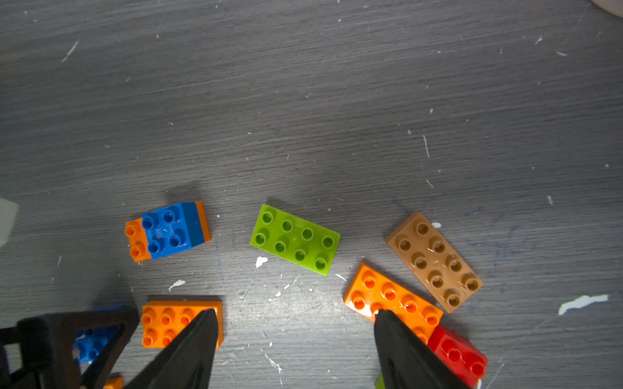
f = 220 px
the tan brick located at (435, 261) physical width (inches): 1.2
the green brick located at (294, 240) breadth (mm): 31
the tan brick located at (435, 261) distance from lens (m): 0.154
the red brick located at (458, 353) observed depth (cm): 14.2
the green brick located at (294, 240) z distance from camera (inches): 6.4
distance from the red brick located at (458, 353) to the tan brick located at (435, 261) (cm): 5.5
